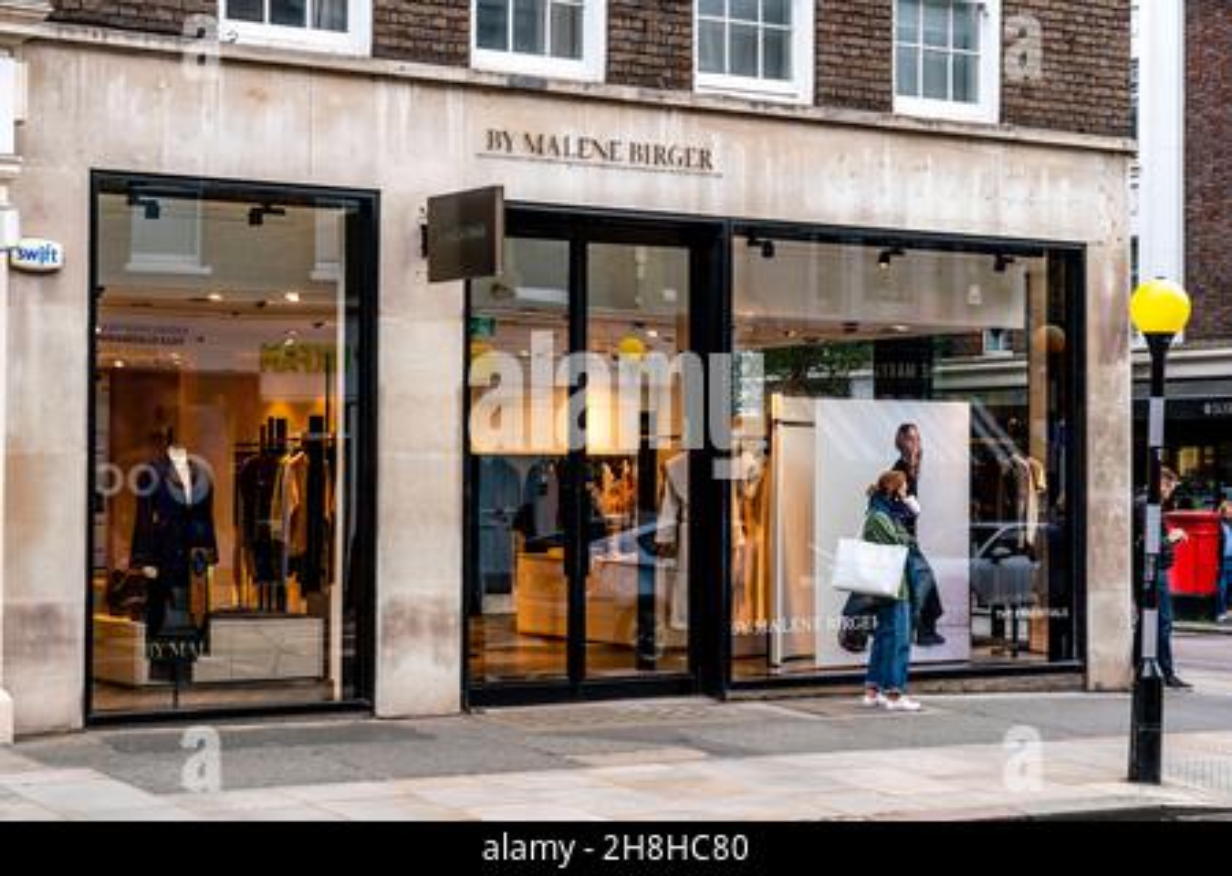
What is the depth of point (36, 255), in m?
13.172
